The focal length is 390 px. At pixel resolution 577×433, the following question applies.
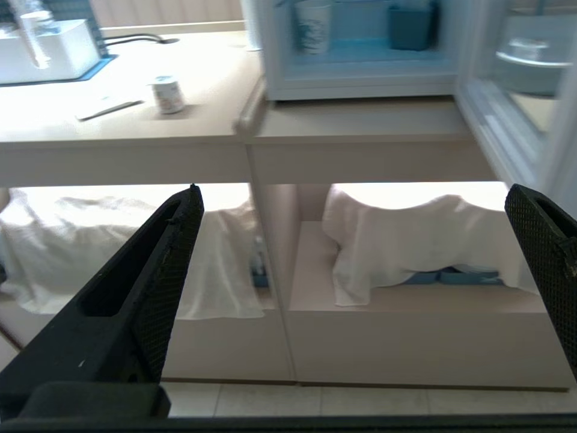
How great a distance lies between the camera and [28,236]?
1081 millimetres

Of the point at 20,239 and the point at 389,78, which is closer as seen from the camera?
the point at 389,78

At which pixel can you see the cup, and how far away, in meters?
(168, 94), 0.742 meters

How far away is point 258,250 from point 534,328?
28.40 inches

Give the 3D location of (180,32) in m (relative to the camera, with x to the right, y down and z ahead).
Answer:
(-0.326, -0.560, 1.224)

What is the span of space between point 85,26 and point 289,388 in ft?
3.75

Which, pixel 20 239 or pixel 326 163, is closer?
pixel 326 163

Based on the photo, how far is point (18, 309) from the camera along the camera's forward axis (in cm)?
111.5

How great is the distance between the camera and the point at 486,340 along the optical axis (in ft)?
3.21

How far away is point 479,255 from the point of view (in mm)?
899

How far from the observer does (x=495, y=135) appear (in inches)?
18.86

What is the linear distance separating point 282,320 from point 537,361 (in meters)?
0.71

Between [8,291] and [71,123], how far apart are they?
0.62m

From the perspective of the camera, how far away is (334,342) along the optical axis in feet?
3.45

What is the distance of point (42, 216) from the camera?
3.576ft

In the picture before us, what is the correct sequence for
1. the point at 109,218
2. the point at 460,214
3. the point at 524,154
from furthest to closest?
the point at 109,218, the point at 460,214, the point at 524,154

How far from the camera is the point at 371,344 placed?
104.1 centimetres

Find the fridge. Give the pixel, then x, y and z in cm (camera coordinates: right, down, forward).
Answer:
(359, 48), at (14.6, -34.4, 79.0)

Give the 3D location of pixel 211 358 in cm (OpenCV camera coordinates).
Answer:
(-22.3, 41.5, 117.2)
